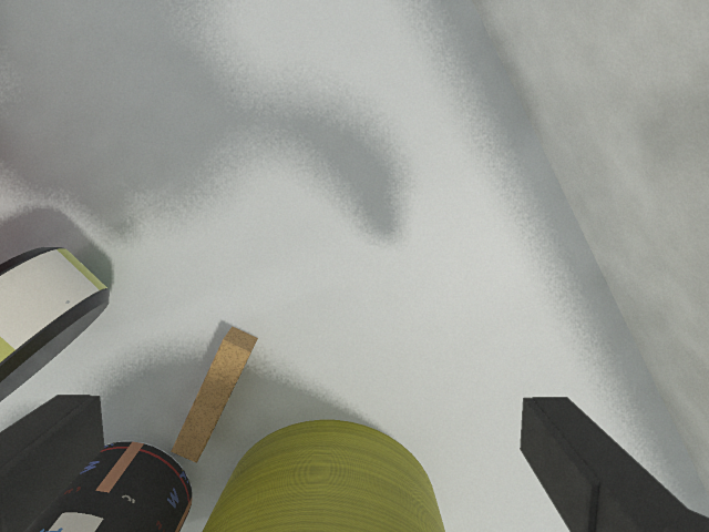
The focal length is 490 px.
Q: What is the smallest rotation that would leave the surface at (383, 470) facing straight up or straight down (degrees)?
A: 87
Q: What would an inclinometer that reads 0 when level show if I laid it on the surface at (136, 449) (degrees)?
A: 90
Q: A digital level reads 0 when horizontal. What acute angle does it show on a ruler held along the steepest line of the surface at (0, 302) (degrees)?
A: 50
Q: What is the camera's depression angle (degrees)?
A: 75
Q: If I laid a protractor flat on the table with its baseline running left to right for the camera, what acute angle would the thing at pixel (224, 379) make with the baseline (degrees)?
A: 63
